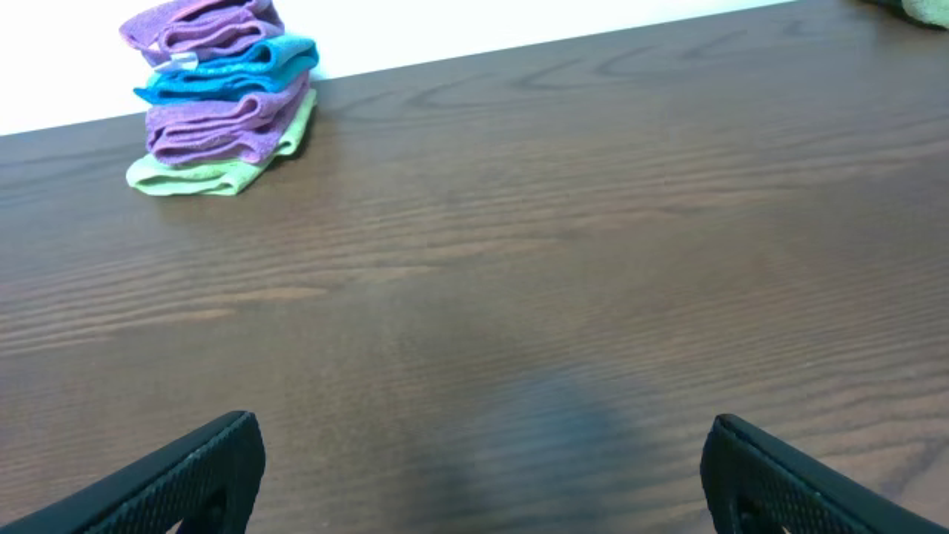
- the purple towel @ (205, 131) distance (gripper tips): 0.405 metres
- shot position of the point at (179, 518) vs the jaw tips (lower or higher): lower
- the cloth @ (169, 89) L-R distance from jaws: 0.259 metres to the left
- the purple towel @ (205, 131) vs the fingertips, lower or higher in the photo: higher
